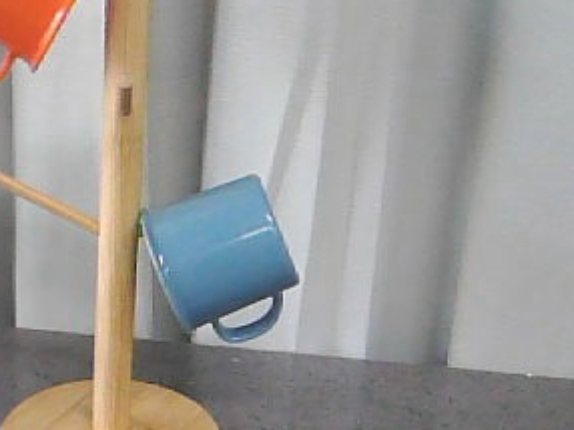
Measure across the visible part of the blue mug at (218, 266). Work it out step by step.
Actual size ≈ 6.8 cm
Opposite edges: (162, 289), (284, 241)
Size in pixels = sqrt((284 - 162)^2 + (289 - 241)^2) = 131 px
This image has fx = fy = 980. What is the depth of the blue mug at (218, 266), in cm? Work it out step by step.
Depth = focal length * actual size / size in pixels = 980 * 6.8 / 131 = 50.9 cm
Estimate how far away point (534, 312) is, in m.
0.674
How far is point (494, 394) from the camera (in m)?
0.663
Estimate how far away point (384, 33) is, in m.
0.616
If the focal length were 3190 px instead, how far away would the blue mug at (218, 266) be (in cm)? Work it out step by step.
Depth = focal length * actual size / size in pixels = 3190 * 6.8 / 131 = 165.6 cm
